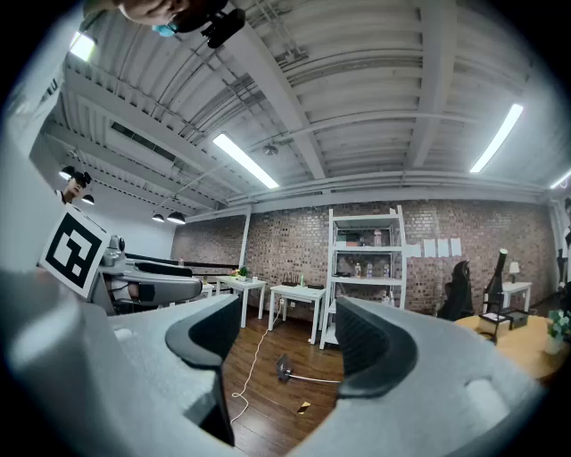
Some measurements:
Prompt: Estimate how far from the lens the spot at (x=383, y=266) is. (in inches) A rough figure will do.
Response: Its depth is about 75 in.

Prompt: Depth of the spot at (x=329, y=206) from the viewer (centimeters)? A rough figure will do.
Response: The camera is 260 cm from the spot at (x=329, y=206).

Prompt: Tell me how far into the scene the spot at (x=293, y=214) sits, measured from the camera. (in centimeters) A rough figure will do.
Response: It's 291 cm away.

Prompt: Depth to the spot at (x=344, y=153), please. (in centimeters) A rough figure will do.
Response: I'd say 200 cm.

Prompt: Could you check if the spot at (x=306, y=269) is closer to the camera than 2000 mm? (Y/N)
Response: N

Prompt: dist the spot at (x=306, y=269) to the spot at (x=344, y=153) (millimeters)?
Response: Around 2182 mm.

